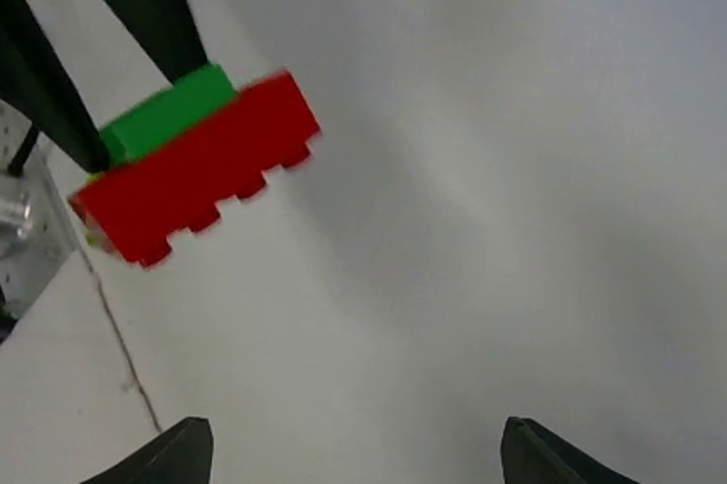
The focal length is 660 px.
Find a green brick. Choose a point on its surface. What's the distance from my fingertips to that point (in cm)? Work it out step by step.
Where the fingertips would meet: pixel (355, 437), depth ≈ 14.9 cm
Green brick: pixel (199, 93), depth ≈ 16.2 cm
Forward = object depth - fingertip depth = 16.2 - 14.9 = 1.3 cm
Right of the fingertips ≈ -3.9 cm
Down from the fingertips ≈ -8.3 cm
Distance = sqrt(forward^2 + right^2 + down^2) = sqrt(1.3^2 + (-3.9)^2 + (-8.3)^2) = 9.3 cm
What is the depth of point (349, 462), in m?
0.35
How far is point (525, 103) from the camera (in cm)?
31.5
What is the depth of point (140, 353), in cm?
44.5
